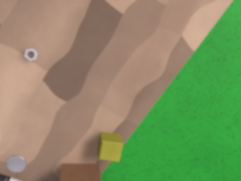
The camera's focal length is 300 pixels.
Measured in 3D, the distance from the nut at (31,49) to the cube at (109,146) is 5.6 inches.
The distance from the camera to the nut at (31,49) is 12.8 inches.
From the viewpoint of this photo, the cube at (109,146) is 13.9 inches away.
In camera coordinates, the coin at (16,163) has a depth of 14.7 inches.
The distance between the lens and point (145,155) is 15.5 inches.
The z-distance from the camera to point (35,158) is 14.8 inches.
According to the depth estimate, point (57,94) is 13.9 inches from the camera.
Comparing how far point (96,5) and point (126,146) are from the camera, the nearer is point (96,5).
